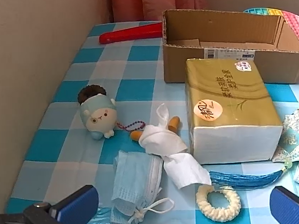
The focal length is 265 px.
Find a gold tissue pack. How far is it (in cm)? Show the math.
Location: (232, 109)
Endpoints: (188, 112), (274, 106)
Apparent size = √((274 - 188)² + (112 - 106)²) = 86 px
True size ≈ 9.6 cm
Distance = focal length × true size / apparent size = 265 × 9.6 / 86 = 29.6 cm
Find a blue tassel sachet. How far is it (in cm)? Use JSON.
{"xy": [244, 180], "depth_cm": 27.8}
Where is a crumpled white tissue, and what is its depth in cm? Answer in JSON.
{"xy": [168, 148], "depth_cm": 27.5}
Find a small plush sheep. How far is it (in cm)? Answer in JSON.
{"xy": [98, 116], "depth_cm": 30.6}
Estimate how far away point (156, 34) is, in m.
0.523
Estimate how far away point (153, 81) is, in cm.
41.8
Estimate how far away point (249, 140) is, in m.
0.276
